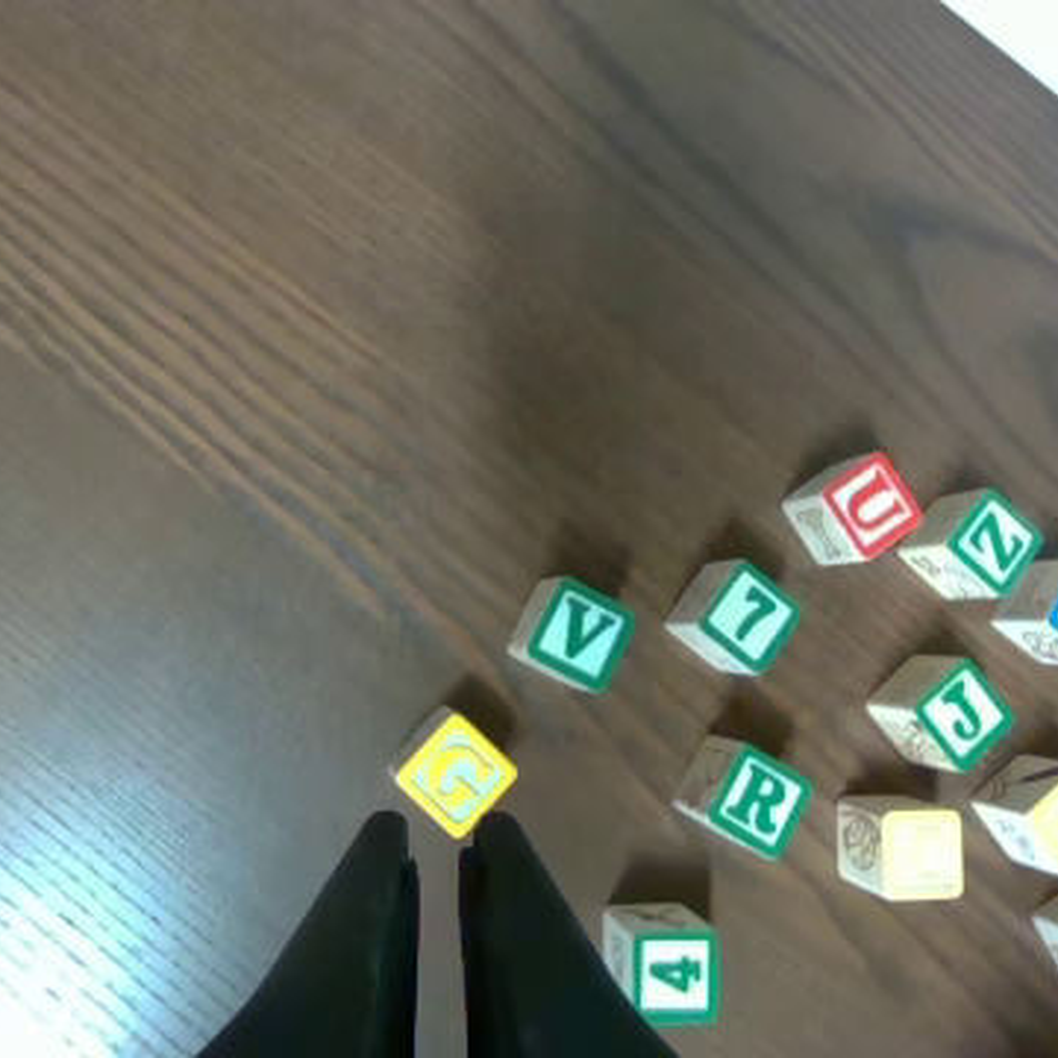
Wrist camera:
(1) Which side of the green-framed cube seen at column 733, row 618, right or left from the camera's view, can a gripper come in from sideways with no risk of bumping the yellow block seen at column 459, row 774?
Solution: right
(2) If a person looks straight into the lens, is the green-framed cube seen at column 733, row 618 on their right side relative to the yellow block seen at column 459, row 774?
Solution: no
